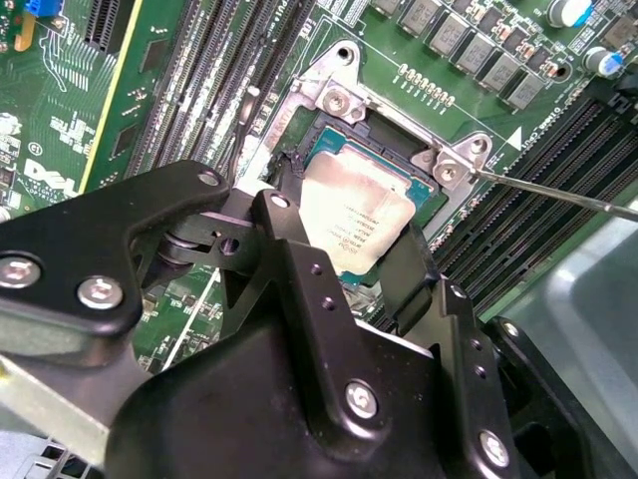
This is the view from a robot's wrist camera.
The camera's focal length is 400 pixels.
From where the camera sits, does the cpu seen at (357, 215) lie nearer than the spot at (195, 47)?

Nope

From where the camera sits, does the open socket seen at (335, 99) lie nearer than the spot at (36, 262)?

Nope

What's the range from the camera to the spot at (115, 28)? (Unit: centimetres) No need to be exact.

Approximately 12 centimetres

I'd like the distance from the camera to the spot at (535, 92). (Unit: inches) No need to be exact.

Approximately 5 inches

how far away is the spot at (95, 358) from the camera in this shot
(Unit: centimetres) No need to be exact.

Approximately 6 centimetres

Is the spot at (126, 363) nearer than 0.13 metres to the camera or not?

Yep

